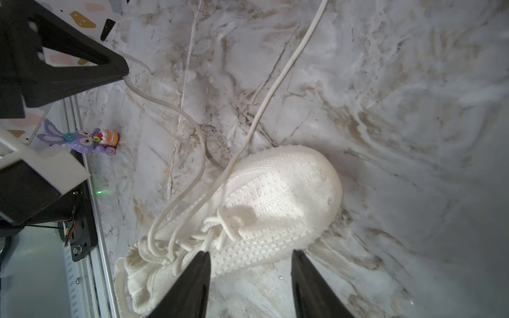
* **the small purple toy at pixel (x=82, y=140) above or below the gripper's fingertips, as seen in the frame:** above
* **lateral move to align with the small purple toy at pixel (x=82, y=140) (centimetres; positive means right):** -26.8
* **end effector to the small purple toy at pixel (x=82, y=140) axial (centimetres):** 19.8
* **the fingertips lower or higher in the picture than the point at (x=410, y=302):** higher
